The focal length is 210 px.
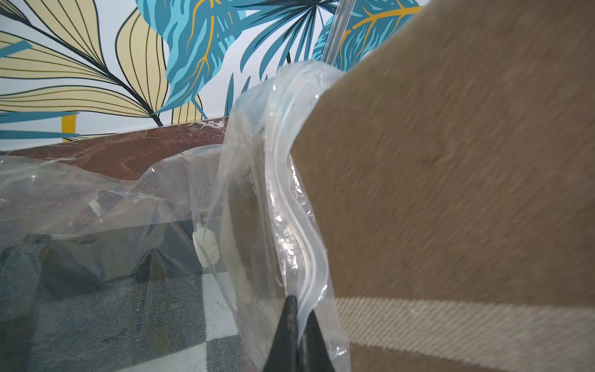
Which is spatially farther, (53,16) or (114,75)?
(114,75)

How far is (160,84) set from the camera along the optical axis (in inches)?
17.78

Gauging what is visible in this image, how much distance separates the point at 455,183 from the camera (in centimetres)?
6.3

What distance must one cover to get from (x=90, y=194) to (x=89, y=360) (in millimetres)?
225

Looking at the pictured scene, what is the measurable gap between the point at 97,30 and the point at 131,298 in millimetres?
400

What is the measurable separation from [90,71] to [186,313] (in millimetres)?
420

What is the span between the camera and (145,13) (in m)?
0.368

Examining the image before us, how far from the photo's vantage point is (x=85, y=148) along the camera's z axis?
38.5 cm

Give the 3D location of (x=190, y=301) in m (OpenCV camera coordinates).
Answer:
(-0.143, 0.146, 0.280)

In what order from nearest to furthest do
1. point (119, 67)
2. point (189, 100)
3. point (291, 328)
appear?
point (291, 328) → point (119, 67) → point (189, 100)

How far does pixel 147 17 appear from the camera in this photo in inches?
14.71

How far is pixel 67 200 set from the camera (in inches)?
12.52

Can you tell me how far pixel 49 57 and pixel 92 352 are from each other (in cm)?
40.9

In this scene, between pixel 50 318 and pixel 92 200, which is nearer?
pixel 50 318

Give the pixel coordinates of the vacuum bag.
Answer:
(291,193)

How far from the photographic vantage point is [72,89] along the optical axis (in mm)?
366

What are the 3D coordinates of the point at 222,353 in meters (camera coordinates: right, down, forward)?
(-0.091, 0.192, 0.253)

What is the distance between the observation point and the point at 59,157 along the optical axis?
0.360 m
